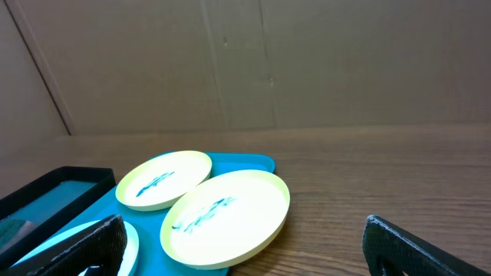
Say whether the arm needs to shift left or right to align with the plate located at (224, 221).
left
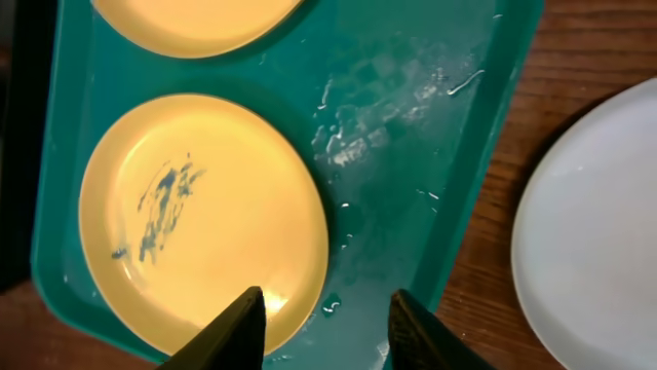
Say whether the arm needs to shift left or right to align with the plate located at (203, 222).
left
